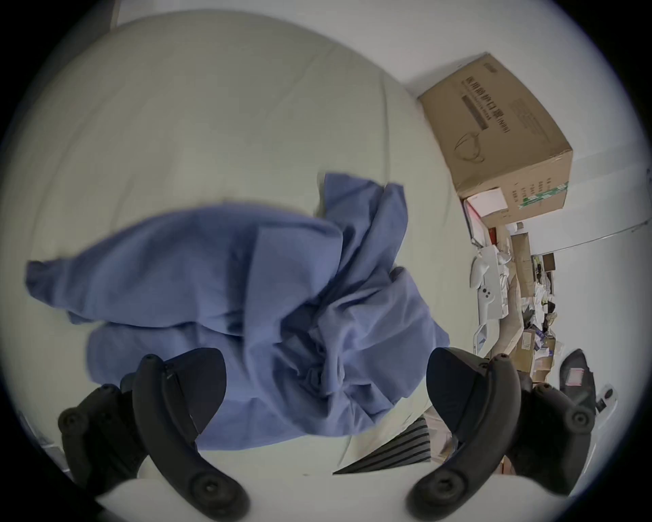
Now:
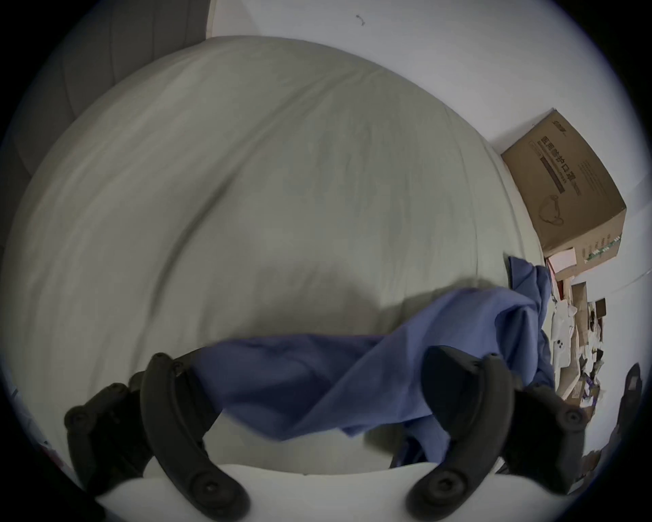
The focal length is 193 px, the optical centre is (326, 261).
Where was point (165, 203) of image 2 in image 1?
out of view
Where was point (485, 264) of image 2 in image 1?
[242, 180]
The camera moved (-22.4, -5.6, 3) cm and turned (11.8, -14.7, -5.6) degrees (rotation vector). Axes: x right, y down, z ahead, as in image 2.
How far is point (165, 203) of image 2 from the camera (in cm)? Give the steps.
Same point in image 1: out of view, so can't triangulate
Estimated depth ≈ 9.6 cm
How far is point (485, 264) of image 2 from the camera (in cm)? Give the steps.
Same point in image 1: (242, 180)
Lens distortion: too large to triangulate
Estimated depth ≈ 18.3 cm
